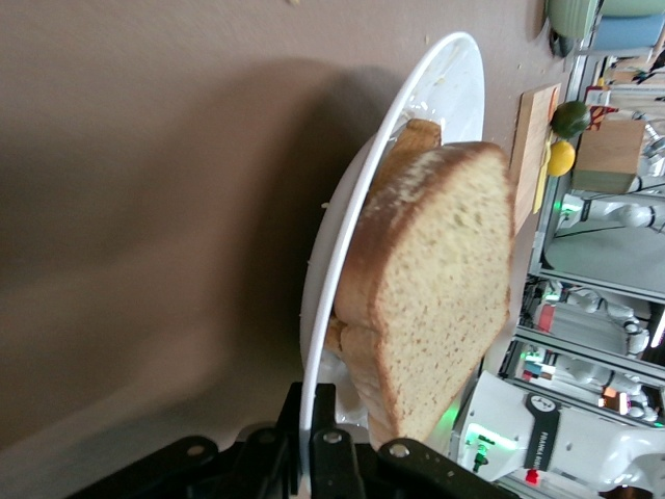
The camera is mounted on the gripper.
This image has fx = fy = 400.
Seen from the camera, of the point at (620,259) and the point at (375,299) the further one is the point at (620,259).
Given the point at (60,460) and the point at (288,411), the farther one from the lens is the point at (288,411).
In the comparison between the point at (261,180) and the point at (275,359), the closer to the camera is the point at (261,180).
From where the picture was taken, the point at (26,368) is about ten centimetres away.
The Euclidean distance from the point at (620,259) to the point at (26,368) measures two hundred sixty-five centimetres.
